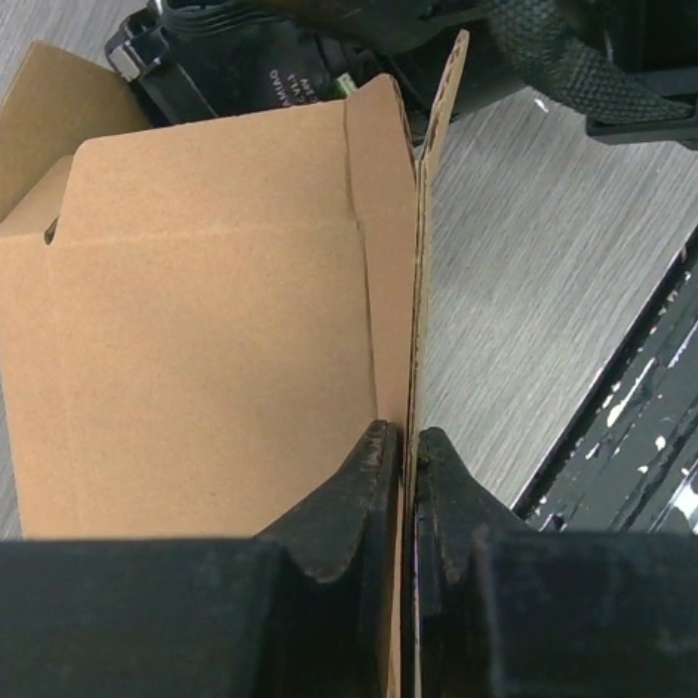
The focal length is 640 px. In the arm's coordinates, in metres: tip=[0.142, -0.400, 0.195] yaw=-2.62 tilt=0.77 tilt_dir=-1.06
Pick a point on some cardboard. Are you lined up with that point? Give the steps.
Cardboard: pixel (206, 248)
Where the gripper would land, going straight down: (405, 360)
Error right in the image ≈ -0.052 m
Error up in the image ≈ 0.045 m
Image right, in the arm's axes = (cos(yaw), sin(yaw)) = (cos(-2.62), sin(-2.62)) = (-0.867, -0.498)
Image up, in the arm's axes = (-sin(yaw), cos(yaw)) = (0.498, -0.867)
Move = error right × image right + error up × image up = -0.052 × (-0.867, -0.498) + 0.045 × (0.498, -0.867) = (0.067, -0.013) m
Goal = tip + move = (0.142, -0.400) + (0.067, -0.013) = (0.209, -0.413) m
Distance to move = √(0.067² + (-0.013)²) = 0.068 m
Lined up (within 0.02 m)? 0.068 ≥ 0.02, so no
